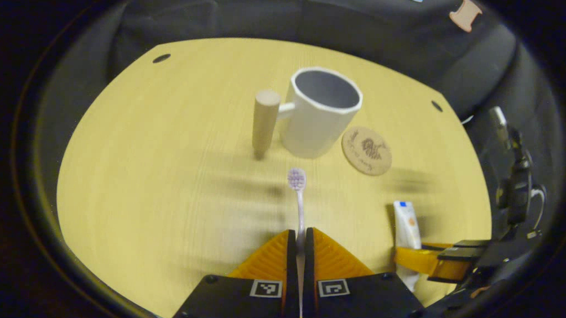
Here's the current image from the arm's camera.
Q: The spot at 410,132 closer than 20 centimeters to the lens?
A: no
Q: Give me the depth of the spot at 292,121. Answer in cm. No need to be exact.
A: The camera is 20 centimeters from the spot at 292,121.
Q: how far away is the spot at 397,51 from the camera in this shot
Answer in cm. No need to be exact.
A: The camera is 47 centimeters from the spot at 397,51.
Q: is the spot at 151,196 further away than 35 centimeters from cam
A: no
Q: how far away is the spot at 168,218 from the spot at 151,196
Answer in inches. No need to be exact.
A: Roughly 2 inches in a straight line.
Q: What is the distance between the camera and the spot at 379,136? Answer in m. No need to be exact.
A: The spot at 379,136 sits about 0.28 meters away.
